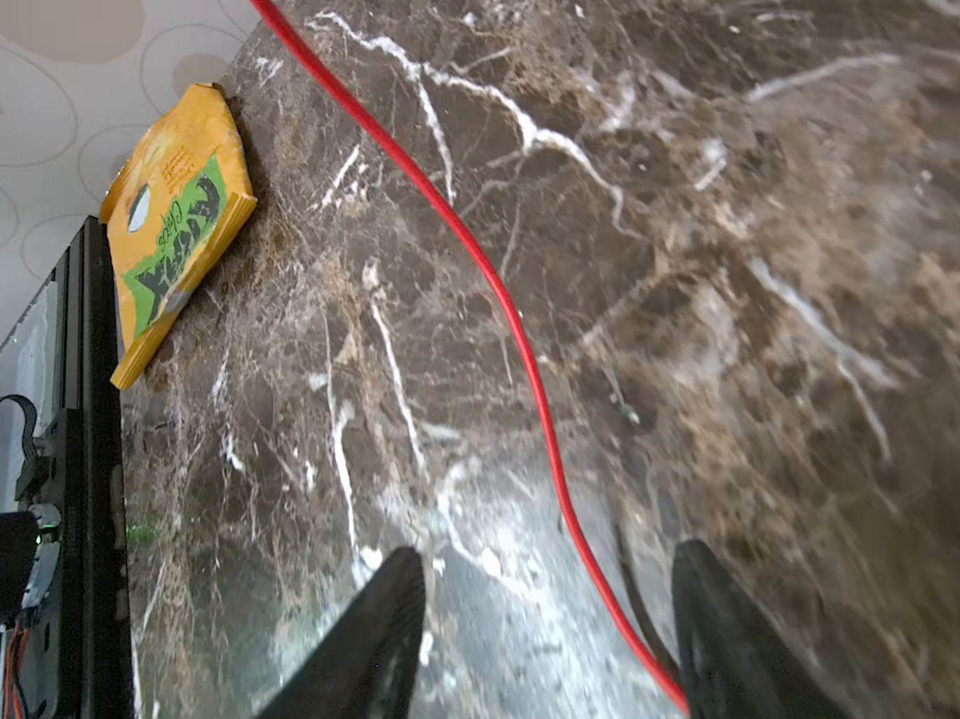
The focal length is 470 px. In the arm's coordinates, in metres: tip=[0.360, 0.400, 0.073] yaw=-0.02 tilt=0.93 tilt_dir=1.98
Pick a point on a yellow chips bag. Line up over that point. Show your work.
Yellow chips bag: pixel (178, 204)
Where the gripper would land: (638, 538)
Gap right in the image ≈ -0.324 m
Gap up in the image ≈ 0.194 m
Image right, in the arm's axes = (cos(yaw), sin(yaw)) = (cos(-0.02), sin(-0.02)) = (1.000, -0.020)
Image up, in the arm's axes = (-sin(yaw), cos(yaw)) = (0.020, 1.000)
Move = gap right × image right + gap up × image up = -0.324 × (1.000, -0.020) + 0.194 × (0.020, 1.000) = (-0.320, 0.200) m
New position = tip + move = (0.360, 0.400) + (-0.320, 0.200) = (0.040, 0.600) m
Length of the move = √((-0.320)² + 0.200²) = 0.377 m
Lined up before moving (within 0.02 m)? 0.377 ≥ 0.02, so no
